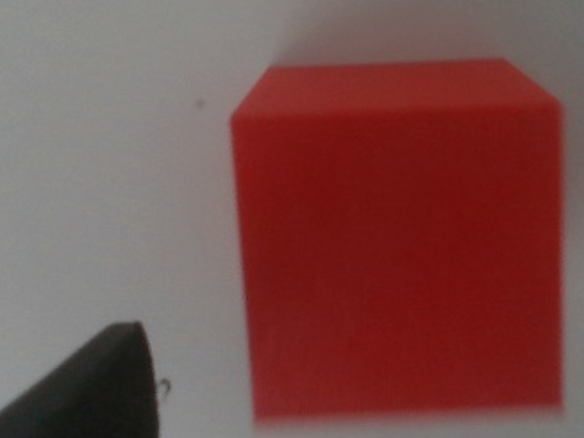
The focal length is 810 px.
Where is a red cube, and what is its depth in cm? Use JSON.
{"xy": [400, 154], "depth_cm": 12.1}
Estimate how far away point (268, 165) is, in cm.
12.1
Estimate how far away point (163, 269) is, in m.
0.17
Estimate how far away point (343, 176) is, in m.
0.12
